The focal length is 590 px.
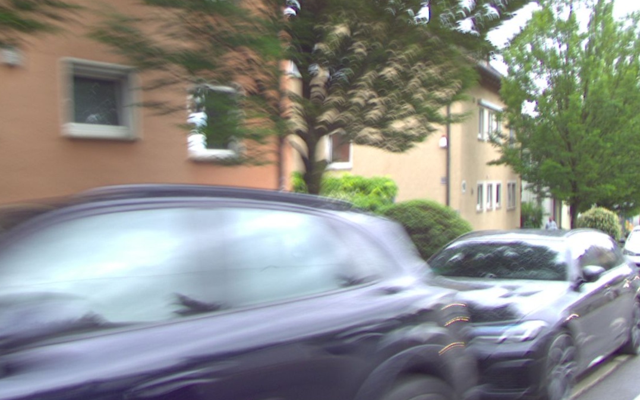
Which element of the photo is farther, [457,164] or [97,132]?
[457,164]

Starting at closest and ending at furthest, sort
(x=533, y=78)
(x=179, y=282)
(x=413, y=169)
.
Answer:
1. (x=179, y=282)
2. (x=533, y=78)
3. (x=413, y=169)

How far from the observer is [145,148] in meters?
9.83

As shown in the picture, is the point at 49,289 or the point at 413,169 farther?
the point at 413,169

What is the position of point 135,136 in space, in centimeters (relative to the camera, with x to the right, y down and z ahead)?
(-313, -104, 968)

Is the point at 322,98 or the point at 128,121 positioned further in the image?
the point at 128,121

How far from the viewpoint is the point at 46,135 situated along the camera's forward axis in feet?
27.4

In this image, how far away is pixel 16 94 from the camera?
800 centimetres

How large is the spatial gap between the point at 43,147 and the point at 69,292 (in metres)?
5.81

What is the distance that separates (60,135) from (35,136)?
42cm

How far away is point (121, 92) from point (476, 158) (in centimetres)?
1621

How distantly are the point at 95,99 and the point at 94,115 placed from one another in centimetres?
190

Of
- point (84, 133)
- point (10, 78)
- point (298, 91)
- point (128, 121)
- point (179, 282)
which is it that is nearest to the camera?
point (179, 282)

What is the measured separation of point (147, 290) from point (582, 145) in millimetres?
17533

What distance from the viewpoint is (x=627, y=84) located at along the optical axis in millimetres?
18487

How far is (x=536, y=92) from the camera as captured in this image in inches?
792

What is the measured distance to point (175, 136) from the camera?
1029 cm

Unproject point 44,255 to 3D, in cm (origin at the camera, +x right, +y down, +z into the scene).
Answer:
(-93, 18, 187)

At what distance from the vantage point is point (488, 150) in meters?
24.8

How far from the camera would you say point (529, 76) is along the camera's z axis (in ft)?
64.5

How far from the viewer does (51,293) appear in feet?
10.6

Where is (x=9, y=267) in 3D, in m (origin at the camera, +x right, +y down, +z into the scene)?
(-1.02, 0.21, 1.79)

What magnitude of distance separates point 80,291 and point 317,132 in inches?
188
